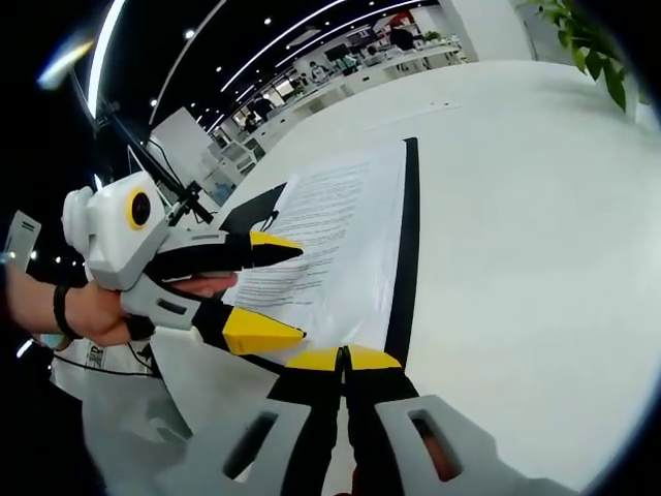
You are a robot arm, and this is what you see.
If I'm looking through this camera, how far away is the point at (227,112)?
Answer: Estimated at 4.27m.
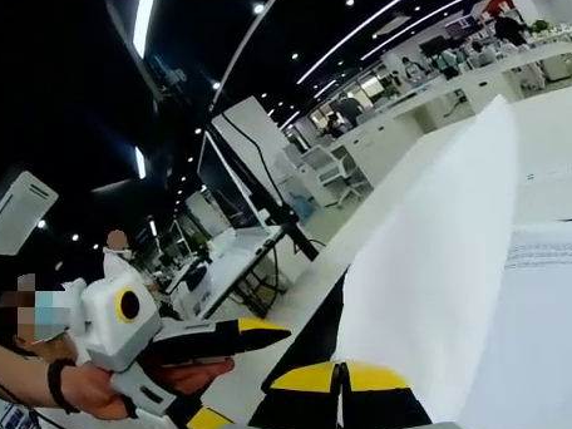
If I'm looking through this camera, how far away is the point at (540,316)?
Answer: Estimated at 0.13m.
